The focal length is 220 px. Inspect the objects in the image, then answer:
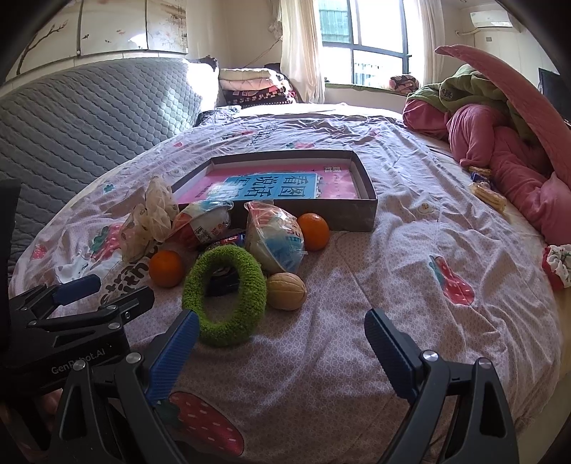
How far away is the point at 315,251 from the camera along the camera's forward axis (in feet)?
0.71

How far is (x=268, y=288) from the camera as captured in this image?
164 millimetres

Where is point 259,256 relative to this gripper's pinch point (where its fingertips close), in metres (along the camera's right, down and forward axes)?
(-0.021, -0.031, 0.048)

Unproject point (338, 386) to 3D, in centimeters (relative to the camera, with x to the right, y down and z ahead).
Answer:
(3.6, 8.8, 11.9)

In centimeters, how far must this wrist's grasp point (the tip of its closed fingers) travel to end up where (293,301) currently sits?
3.2

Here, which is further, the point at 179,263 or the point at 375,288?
the point at 179,263

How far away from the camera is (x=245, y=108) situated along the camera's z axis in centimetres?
159.4

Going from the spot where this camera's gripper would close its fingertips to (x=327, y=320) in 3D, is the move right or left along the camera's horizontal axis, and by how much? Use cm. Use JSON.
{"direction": "right", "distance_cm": 3.2}

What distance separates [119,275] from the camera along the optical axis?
8.20 inches

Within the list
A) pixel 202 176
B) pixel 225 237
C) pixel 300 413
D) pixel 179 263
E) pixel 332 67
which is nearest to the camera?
pixel 300 413

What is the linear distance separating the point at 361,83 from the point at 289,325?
3.79 meters

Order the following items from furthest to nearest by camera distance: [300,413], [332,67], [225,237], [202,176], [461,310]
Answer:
[332,67] → [202,176] → [225,237] → [461,310] → [300,413]

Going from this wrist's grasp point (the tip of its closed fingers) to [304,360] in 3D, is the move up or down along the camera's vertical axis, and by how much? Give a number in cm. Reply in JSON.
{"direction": "down", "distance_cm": 3.9}

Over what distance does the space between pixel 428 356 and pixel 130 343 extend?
0.698 ft

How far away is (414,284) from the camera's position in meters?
0.17

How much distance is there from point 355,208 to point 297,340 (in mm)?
147

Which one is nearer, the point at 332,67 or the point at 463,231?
the point at 463,231

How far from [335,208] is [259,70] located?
2.03 metres

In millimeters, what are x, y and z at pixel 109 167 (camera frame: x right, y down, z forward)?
(-695, -332, 626)

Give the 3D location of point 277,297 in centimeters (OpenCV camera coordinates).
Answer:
(-0.5, 3.5, 16.1)

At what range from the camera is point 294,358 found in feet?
0.45

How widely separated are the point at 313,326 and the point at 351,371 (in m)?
0.05

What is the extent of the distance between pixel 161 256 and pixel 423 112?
3.505 ft

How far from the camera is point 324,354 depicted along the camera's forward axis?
137 millimetres

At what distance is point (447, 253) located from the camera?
0.20m

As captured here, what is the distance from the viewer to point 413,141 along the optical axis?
1.818 feet
